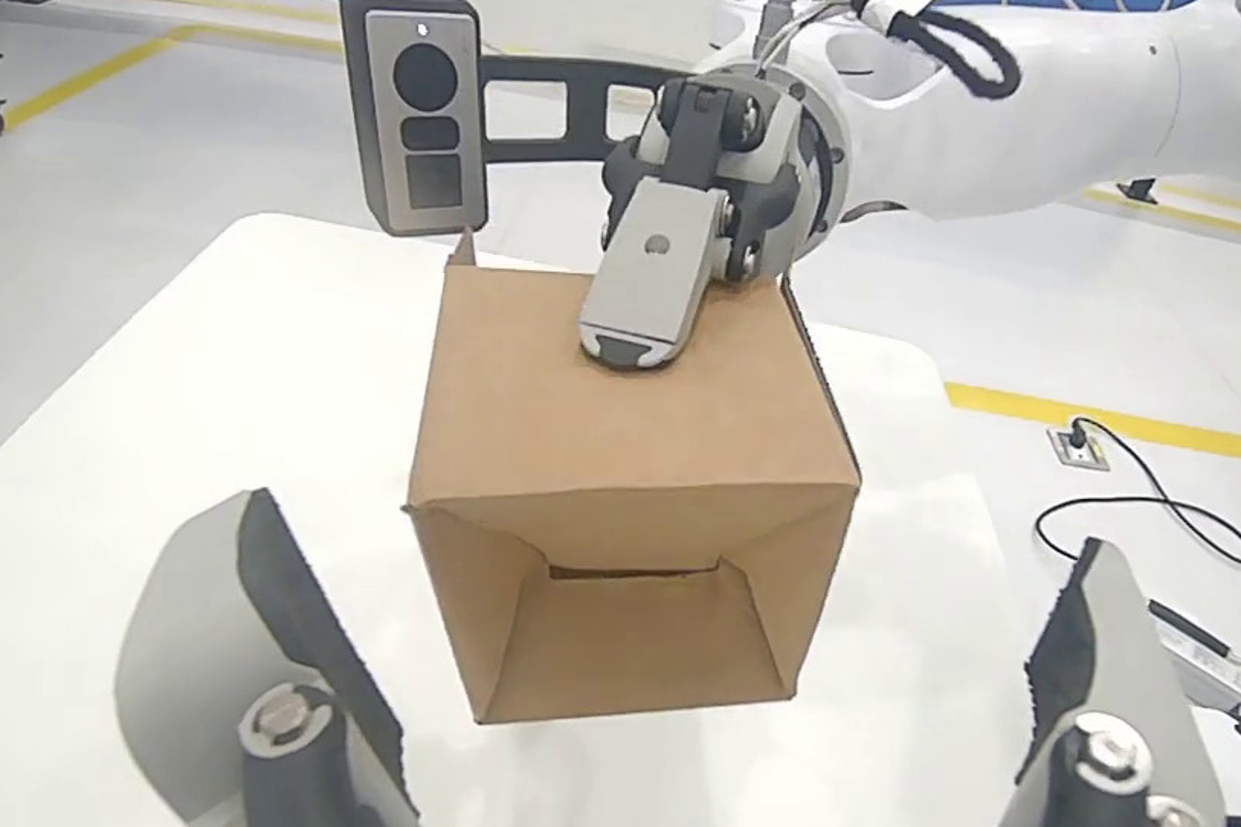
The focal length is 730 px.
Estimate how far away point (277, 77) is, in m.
2.31
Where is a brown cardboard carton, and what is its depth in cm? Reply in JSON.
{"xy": [635, 540], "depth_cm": 13.9}
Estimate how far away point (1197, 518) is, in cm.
154.6
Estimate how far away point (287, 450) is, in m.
0.42
